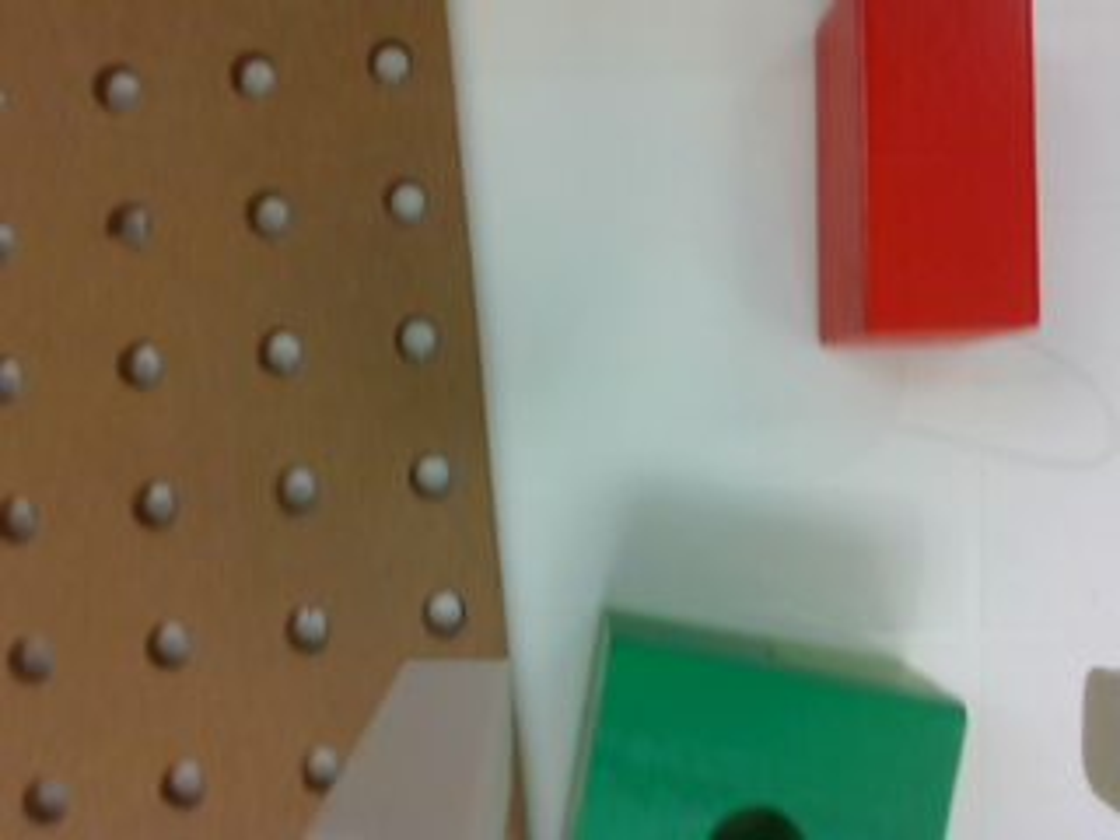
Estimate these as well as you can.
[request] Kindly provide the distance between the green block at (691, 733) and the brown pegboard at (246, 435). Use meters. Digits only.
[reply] 0.09
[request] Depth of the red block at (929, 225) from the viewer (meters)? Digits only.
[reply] 0.17
